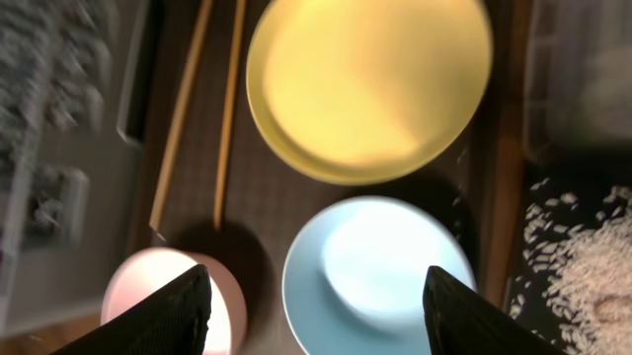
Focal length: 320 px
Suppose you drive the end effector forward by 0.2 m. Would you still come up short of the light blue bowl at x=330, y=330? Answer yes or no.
No

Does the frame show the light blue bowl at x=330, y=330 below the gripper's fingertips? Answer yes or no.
Yes

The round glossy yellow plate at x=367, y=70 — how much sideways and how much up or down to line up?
0.043 m to the right, 0.042 m up

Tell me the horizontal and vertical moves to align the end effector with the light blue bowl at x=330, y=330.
0.012 m to the right, 0.126 m down

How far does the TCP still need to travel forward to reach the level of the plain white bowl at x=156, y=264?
Approx. 0.136 m

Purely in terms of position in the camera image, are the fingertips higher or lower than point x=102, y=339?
Higher

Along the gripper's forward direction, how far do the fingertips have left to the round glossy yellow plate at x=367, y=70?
Approx. 0.199 m

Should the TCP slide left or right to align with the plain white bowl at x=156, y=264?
Left

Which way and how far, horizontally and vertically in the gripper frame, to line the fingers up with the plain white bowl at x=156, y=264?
0.130 m to the left, 0.105 m down

